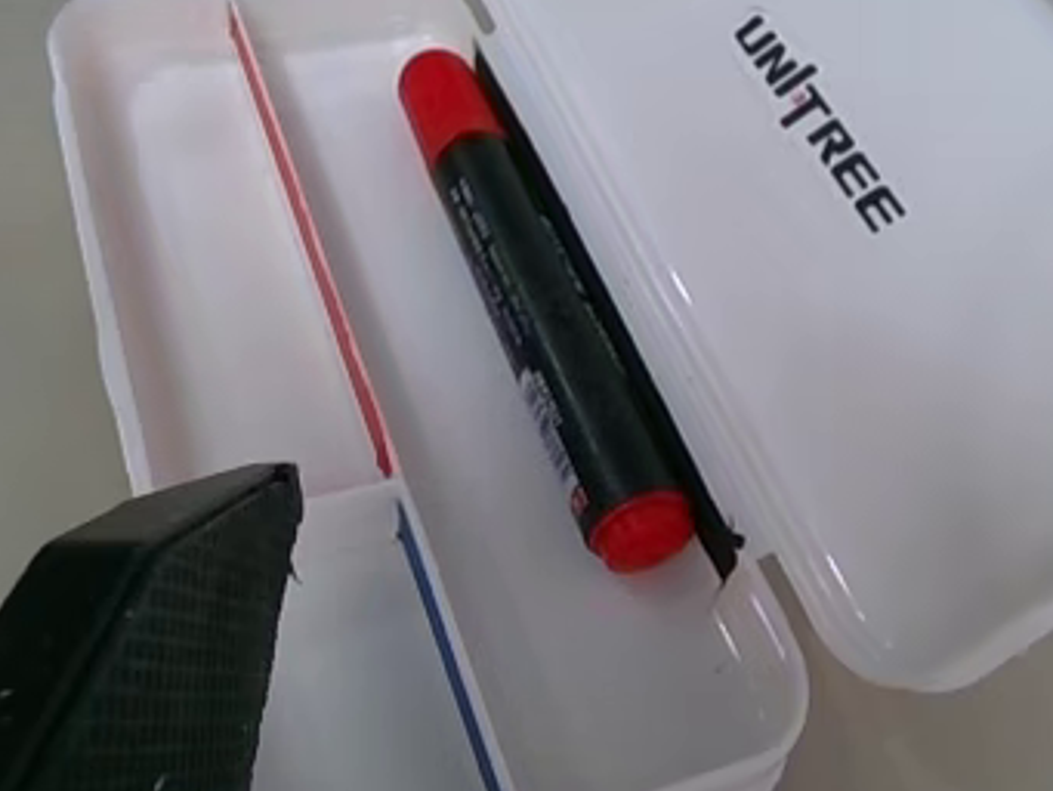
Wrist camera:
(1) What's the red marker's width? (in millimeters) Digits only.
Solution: 15
